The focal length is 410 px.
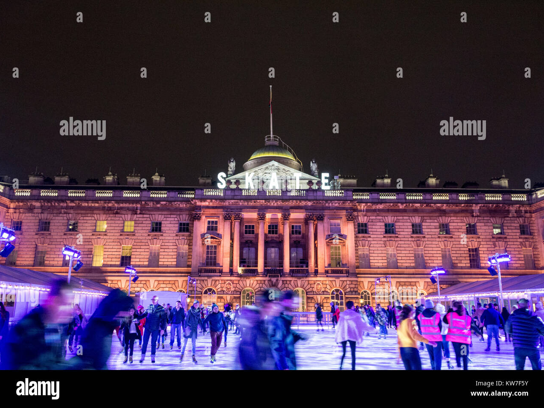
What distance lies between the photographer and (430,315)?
11631 millimetres

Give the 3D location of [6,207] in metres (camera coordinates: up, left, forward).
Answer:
(-0.41, 34.18, 52.98)

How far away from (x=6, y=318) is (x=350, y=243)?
137 ft

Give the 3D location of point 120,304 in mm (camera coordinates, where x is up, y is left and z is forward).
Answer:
(-1655, 2478, 6747)

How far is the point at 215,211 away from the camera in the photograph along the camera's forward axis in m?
53.1

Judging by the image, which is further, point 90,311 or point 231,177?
point 231,177

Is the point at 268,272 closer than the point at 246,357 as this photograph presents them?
No

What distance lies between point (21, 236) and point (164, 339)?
40472mm

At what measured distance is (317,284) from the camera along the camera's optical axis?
49591 mm

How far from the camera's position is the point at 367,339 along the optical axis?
26075mm

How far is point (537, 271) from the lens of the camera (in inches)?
2060

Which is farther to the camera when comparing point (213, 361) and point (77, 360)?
point (213, 361)

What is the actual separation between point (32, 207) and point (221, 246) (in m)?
25.5

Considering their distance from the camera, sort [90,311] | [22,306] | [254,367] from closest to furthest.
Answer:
[254,367] < [22,306] < [90,311]

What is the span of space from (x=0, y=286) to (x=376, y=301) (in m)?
40.6

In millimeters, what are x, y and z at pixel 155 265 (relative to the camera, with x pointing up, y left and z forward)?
(-7849, 14990, 52725)

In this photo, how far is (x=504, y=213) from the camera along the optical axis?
54736mm

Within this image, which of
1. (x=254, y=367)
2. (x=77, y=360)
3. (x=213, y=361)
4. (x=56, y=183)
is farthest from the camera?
(x=56, y=183)

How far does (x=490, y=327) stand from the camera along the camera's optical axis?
62.6 ft

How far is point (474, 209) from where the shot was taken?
54.7 meters

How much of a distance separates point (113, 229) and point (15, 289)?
28.0 meters

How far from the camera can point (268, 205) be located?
53156mm

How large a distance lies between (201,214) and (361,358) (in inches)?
1536
